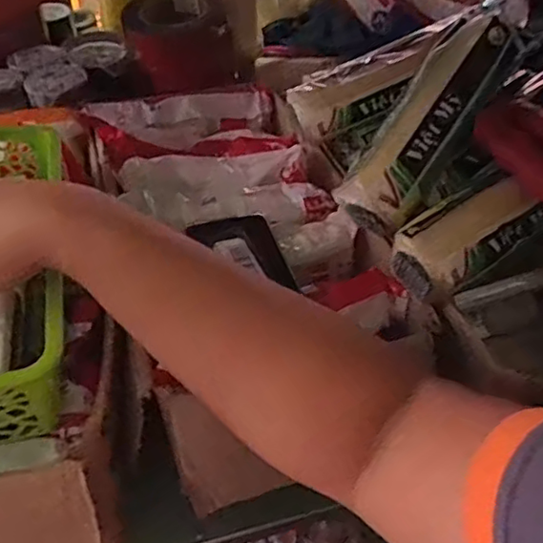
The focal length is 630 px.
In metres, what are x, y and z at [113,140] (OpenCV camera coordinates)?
(-0.170, -0.141, 0.675)

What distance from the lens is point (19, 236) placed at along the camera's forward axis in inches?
13.89

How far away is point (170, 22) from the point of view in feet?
2.401

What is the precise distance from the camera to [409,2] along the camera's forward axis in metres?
0.839

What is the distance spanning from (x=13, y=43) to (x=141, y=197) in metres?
0.325

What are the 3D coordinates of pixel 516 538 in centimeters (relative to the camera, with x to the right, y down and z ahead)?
(10.1, 11.0, 25.9)

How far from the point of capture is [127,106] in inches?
28.19

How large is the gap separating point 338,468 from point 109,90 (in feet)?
1.778

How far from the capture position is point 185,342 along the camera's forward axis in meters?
0.375

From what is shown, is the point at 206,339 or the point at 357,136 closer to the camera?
the point at 206,339

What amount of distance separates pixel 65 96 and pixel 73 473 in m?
0.458

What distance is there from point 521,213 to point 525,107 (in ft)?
0.357

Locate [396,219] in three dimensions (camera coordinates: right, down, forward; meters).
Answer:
(0.103, -0.043, 0.518)

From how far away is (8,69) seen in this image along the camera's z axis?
74.0 centimetres

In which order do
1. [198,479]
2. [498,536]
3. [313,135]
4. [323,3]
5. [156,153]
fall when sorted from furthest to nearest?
[323,3], [156,153], [313,135], [198,479], [498,536]

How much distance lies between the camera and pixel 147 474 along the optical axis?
498 mm

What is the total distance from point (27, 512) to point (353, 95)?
436mm

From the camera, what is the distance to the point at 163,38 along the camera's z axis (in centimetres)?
74.2

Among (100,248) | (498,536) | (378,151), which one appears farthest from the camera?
(378,151)

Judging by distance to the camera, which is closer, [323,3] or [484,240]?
[484,240]

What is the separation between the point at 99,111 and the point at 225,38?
0.186 meters

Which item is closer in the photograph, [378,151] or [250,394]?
[250,394]

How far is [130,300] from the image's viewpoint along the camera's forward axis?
0.371m
